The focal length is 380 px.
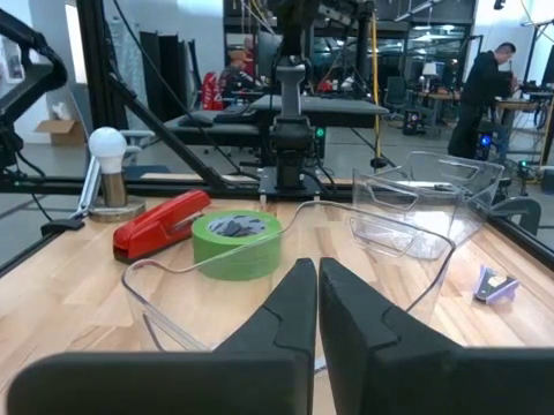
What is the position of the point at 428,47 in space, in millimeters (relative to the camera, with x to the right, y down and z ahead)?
(2097, -2205, 5126)

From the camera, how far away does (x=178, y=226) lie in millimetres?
563

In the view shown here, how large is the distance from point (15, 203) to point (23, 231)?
0.712 meters

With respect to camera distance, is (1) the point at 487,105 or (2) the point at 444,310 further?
(1) the point at 487,105

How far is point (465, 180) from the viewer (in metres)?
0.677

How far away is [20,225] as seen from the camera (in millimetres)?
2752

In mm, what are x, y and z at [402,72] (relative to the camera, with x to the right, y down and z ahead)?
(1769, -1912, 5255)

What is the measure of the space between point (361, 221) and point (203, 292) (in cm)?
28.9

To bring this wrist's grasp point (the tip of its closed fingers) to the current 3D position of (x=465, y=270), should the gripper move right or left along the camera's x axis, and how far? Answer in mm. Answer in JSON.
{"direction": "right", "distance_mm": 247}

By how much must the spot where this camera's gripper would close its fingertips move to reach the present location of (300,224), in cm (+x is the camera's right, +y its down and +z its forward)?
(2.9, 1.0, 54.4)

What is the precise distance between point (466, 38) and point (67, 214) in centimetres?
556.6

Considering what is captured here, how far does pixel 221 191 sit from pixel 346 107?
2.099ft

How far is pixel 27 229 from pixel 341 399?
3.146m

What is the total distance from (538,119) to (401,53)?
1.958 meters

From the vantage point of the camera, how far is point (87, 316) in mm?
394

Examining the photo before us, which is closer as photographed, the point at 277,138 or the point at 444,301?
the point at 444,301

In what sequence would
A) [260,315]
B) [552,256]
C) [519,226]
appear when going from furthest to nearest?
[519,226]
[552,256]
[260,315]

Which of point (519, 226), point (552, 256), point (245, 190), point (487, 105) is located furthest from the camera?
point (487, 105)

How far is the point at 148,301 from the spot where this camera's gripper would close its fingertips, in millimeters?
364

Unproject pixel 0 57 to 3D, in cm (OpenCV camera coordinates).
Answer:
(-354.9, -193.5, 483.6)

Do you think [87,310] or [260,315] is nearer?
[260,315]

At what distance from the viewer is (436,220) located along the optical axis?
22.45 inches

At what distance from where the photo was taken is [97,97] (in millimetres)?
697

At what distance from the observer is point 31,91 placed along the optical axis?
76.2cm

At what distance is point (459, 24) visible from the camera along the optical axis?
495.1 centimetres

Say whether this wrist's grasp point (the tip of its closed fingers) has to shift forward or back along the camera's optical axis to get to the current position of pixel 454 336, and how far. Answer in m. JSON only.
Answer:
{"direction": "forward", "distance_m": 0.266}

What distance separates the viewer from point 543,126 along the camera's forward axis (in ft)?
14.221
